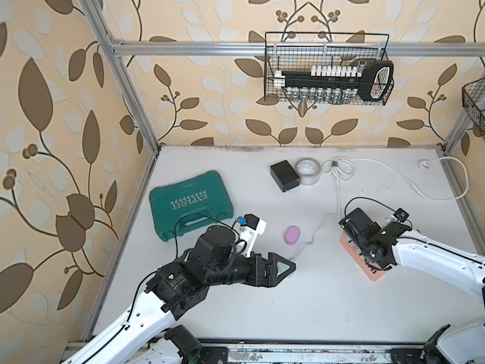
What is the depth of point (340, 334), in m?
0.795
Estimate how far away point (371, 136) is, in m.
1.227
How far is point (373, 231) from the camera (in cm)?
69.3
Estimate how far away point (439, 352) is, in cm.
64.2
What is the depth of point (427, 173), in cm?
114.1
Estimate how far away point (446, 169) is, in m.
1.176
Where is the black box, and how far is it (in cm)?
(287, 178), 107.9 cm
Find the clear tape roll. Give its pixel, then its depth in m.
(309, 170), 1.148 m
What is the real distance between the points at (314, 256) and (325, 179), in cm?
30.4
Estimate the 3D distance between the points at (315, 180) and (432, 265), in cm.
61.0
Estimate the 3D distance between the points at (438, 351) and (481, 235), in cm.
54.5
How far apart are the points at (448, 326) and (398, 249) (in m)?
0.243
